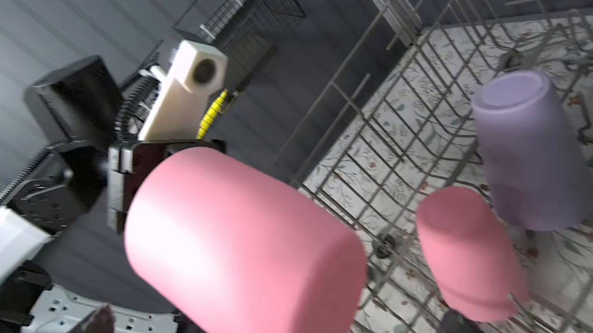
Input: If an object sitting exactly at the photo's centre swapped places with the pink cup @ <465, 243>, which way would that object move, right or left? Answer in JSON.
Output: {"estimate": "right"}
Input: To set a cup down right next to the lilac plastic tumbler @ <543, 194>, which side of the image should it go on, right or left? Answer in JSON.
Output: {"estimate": "right"}
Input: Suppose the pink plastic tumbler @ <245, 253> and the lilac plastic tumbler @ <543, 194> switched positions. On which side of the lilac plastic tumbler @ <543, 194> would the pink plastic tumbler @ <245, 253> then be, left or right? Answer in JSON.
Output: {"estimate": "right"}
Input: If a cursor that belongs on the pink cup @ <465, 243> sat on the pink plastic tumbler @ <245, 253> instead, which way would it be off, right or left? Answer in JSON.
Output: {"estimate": "left"}
